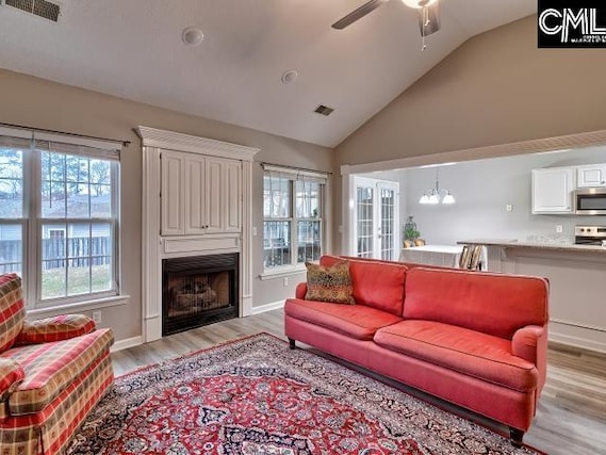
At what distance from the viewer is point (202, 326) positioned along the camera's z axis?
406cm

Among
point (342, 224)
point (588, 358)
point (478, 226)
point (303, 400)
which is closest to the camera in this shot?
point (303, 400)

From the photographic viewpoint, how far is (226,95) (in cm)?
385

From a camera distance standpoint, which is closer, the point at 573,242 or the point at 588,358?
the point at 588,358

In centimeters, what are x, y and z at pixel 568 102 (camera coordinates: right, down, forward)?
(273, -129, 355)

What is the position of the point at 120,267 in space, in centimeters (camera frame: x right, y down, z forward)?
(-193, 43, 341)

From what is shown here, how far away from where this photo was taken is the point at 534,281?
2530mm

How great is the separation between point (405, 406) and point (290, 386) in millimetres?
856

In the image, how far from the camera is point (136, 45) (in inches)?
114

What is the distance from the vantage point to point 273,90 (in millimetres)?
3995

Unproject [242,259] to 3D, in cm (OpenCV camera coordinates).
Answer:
(-84, 44, 449)

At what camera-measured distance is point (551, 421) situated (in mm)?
2283

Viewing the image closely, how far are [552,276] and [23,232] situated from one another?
17.7 ft

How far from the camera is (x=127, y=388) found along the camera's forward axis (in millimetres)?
2513

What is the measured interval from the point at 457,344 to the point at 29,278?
3590mm

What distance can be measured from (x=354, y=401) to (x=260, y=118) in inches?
139

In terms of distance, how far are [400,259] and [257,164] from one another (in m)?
3.44

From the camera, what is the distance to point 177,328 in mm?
3839

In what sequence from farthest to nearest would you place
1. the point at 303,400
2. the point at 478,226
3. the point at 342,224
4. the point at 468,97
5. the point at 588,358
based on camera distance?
1. the point at 478,226
2. the point at 342,224
3. the point at 468,97
4. the point at 588,358
5. the point at 303,400

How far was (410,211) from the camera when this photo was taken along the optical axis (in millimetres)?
8087

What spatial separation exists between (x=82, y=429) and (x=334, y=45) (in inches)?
158

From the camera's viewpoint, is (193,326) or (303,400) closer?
(303,400)

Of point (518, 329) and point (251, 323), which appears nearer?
point (518, 329)
